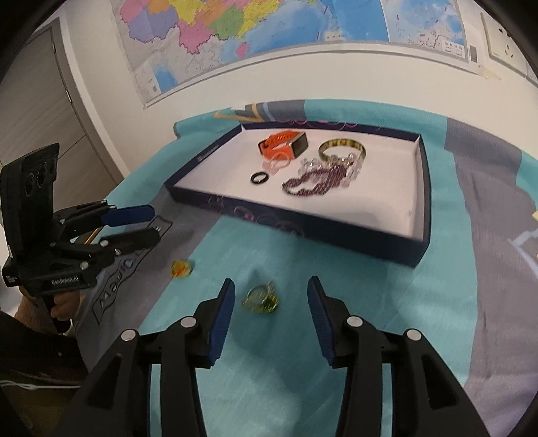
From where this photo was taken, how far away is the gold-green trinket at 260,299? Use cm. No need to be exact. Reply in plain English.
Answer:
Measured from the camera, the gold-green trinket at 260,299 is 14 cm away.
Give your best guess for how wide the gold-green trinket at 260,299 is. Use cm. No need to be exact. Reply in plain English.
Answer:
A gripper closing on the gold-green trinket at 260,299 needs an opening of about 3 cm.
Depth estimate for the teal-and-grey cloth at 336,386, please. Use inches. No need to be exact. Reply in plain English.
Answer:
The camera sees the teal-and-grey cloth at 336,386 at a depth of 4 in.
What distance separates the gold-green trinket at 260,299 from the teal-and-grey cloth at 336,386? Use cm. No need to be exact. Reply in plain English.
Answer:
The distance from the gold-green trinket at 260,299 to the teal-and-grey cloth at 336,386 is 8 cm.
